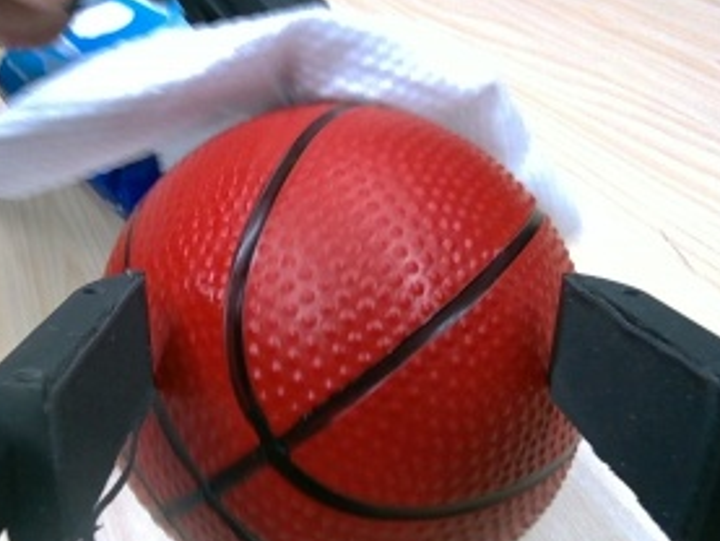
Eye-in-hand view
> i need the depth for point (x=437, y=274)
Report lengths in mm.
About 89 mm.
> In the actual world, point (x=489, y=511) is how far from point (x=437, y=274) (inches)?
About 1.6 in apart.
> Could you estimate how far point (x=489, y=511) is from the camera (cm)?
Point (x=489, y=511) sits about 9.7 cm away.
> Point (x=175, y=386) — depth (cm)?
It's roughly 8.9 cm from the lens.
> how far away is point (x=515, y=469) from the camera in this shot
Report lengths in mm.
97 mm from the camera.
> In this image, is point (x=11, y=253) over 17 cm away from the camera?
Yes.
